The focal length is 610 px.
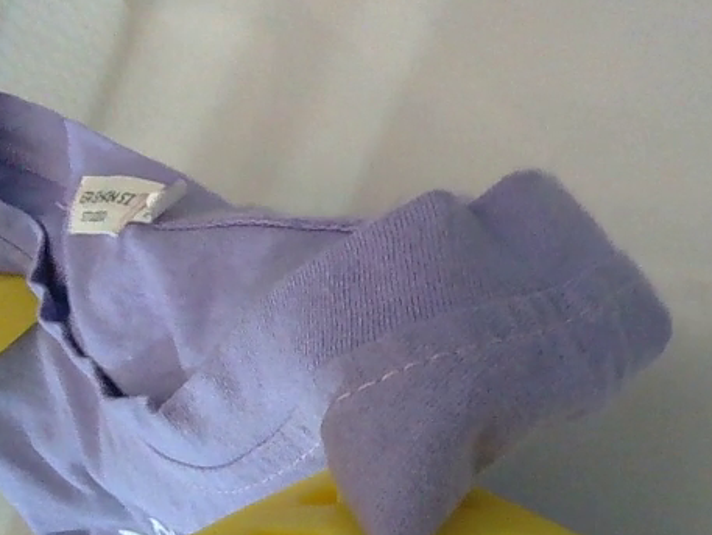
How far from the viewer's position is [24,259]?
21.1 centimetres

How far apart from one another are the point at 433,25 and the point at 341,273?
24.5cm

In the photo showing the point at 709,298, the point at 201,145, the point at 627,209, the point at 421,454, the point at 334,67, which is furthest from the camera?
the point at 201,145

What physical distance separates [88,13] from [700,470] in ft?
1.694

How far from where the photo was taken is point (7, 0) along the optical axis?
17.04 inches

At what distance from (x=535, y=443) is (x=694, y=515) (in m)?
0.058

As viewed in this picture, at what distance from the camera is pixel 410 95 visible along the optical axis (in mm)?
297

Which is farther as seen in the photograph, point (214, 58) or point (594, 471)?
point (214, 58)

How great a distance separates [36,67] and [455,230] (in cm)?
47.8

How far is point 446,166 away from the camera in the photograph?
0.278 metres

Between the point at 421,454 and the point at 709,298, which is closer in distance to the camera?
the point at 421,454

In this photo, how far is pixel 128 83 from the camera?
45.5cm

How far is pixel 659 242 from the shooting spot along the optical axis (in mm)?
217

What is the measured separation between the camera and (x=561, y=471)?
22.3 centimetres

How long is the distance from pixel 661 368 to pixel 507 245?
159 millimetres

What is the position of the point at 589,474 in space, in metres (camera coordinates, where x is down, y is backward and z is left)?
(0.075, -0.216, -0.085)

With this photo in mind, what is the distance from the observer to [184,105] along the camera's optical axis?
0.409 m

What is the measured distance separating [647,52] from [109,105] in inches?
14.95

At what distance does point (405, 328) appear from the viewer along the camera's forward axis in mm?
77

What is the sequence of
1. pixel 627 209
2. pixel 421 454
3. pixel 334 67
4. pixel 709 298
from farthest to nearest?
pixel 334 67
pixel 627 209
pixel 709 298
pixel 421 454

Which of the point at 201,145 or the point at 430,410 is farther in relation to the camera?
the point at 201,145

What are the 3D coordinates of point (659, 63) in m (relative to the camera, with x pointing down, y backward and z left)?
(-0.078, -0.228, -0.116)

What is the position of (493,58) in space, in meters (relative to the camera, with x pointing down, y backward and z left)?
(-0.094, -0.273, -0.062)
